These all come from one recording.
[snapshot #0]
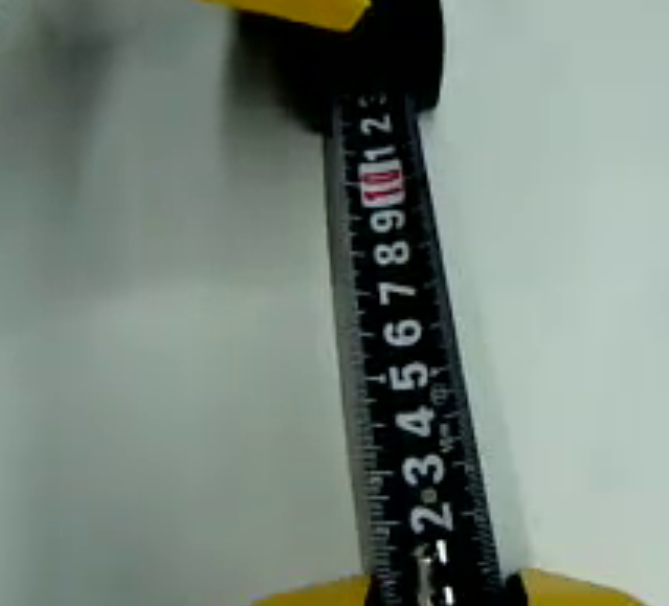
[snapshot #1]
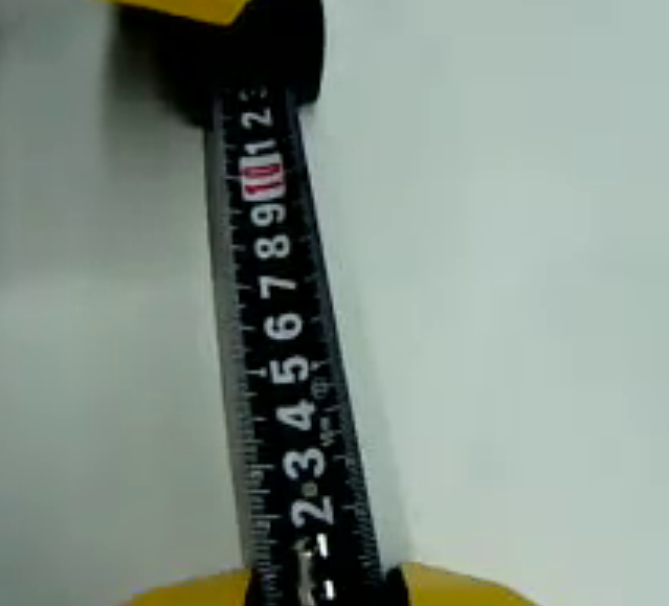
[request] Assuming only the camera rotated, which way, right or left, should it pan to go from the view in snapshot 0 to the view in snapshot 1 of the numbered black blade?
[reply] Right
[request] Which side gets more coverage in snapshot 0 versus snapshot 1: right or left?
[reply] Left
